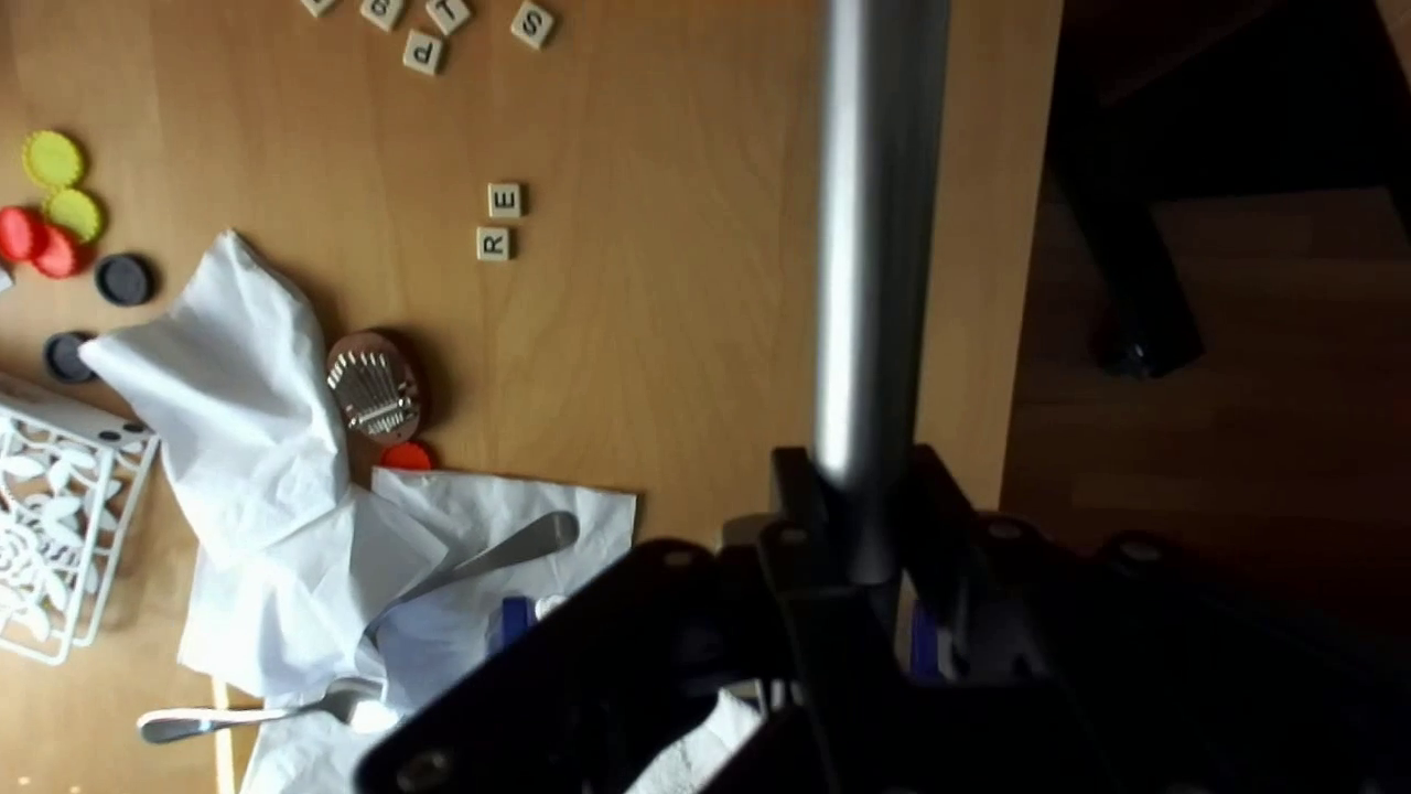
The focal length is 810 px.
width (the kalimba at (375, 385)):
49 mm
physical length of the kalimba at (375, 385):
69 mm
